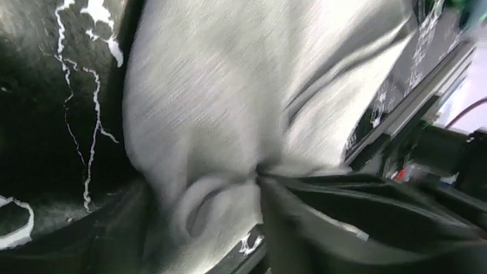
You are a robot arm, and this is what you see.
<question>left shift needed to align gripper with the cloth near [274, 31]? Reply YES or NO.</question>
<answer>NO</answer>
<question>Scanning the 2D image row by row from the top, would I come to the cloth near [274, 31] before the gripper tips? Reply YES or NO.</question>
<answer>YES</answer>
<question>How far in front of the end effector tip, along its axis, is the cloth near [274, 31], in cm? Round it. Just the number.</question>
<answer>8</answer>
